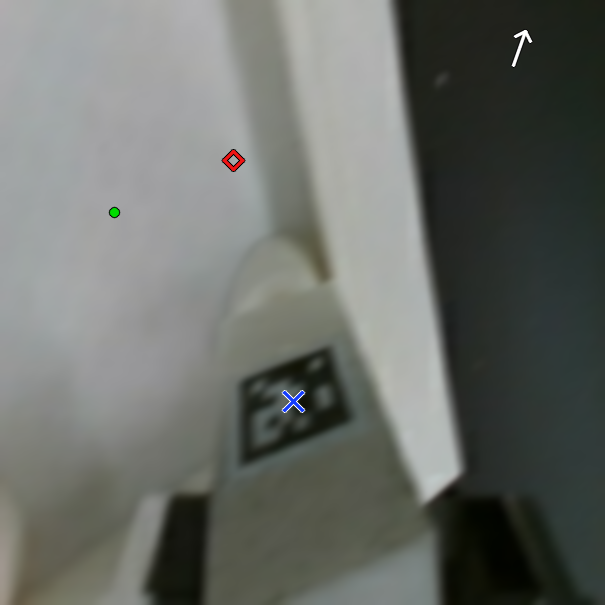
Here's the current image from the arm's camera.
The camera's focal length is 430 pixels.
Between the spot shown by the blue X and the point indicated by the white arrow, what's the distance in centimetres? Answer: 12.0
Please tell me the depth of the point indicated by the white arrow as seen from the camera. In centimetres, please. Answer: 14.7
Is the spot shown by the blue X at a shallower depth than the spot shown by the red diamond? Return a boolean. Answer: true
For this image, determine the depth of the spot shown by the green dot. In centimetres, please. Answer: 13.6
